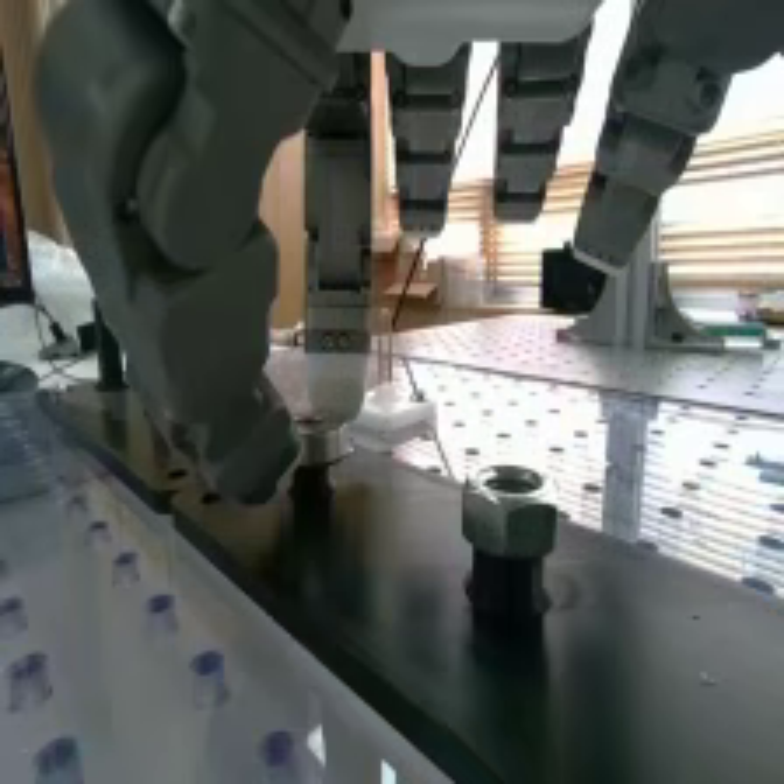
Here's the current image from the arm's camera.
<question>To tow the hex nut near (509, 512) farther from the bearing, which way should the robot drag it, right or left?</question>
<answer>right</answer>
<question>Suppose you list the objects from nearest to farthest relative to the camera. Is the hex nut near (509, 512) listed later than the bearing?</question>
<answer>no</answer>
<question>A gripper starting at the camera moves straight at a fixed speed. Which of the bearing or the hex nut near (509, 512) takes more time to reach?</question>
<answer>the bearing</answer>
